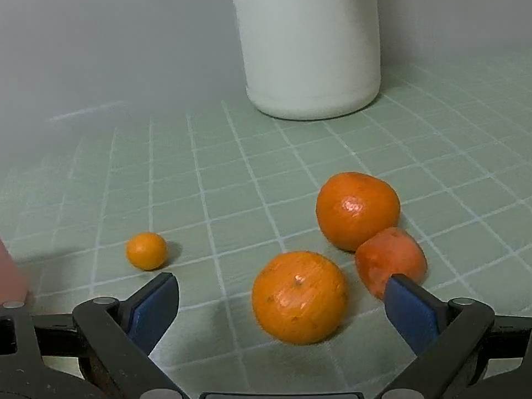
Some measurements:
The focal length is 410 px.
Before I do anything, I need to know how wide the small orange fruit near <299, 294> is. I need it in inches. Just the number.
1.5

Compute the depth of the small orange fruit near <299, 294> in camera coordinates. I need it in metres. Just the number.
0.154

